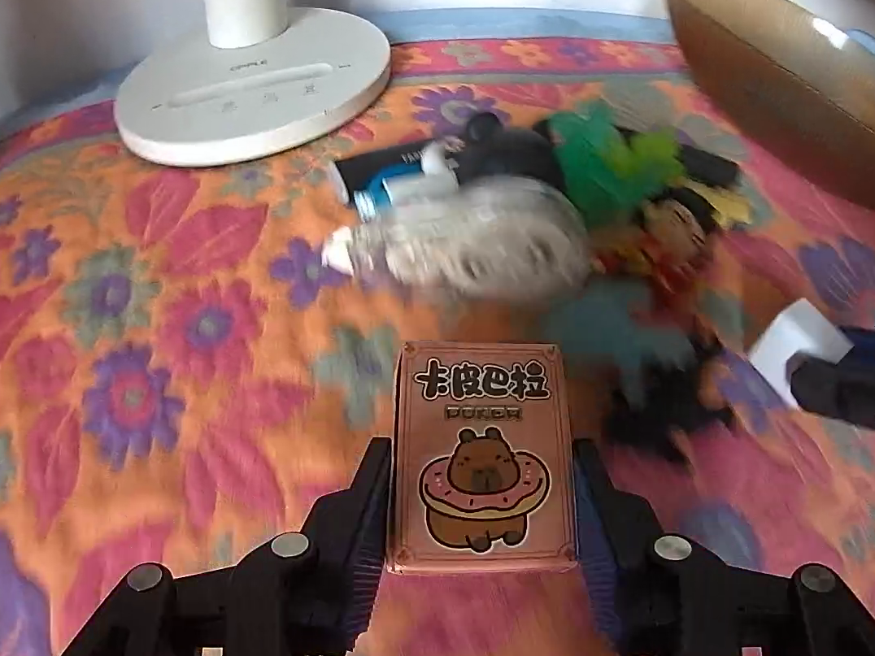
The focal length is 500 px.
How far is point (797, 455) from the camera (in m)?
0.15
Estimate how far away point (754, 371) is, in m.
0.17
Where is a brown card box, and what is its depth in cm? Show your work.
Pixel: (481, 417)
Endpoints: (394, 457), (571, 457)
Apparent size = 571 - 394 = 177 px
Physical size ≈ 3.9 cm
Distance = focal length * physical size / apparent size = 500 * 3.9 / 177 = 11.0 cm
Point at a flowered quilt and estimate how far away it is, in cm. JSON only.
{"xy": [128, 365], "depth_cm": 13.5}
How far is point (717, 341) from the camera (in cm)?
17.2
